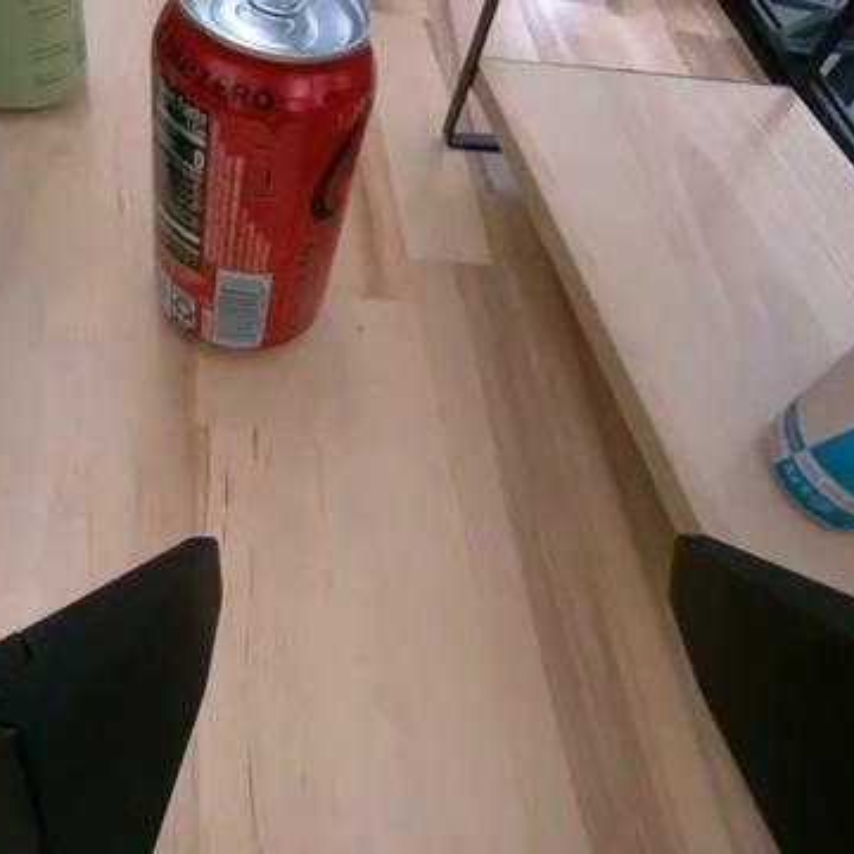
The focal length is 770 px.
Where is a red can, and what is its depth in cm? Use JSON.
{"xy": [259, 60], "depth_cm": 19.8}
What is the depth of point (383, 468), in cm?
28.1
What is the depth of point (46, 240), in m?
0.303
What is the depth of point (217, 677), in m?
0.228
